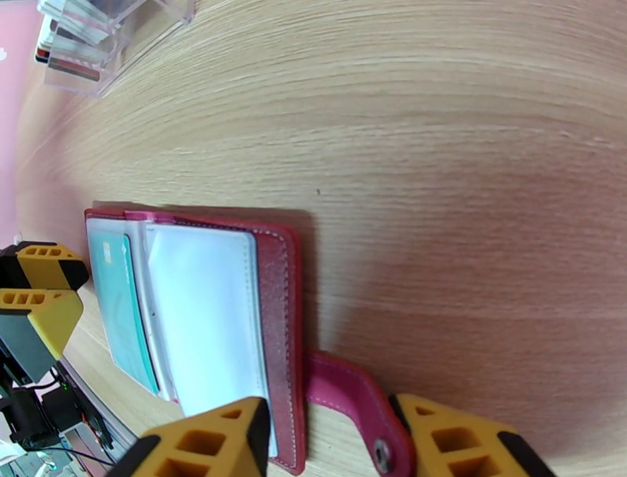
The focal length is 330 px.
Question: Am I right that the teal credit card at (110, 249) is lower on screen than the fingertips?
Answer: No.

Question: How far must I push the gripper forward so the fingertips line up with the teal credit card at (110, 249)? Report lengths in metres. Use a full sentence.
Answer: Projected onto the approach axis, the distance from the fingertips to the teal credit card at (110, 249) comes to 0.065 metres.

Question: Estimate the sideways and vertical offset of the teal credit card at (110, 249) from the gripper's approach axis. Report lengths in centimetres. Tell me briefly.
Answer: Move 11.0 centimetres to the left and 2.0 centimetres up.

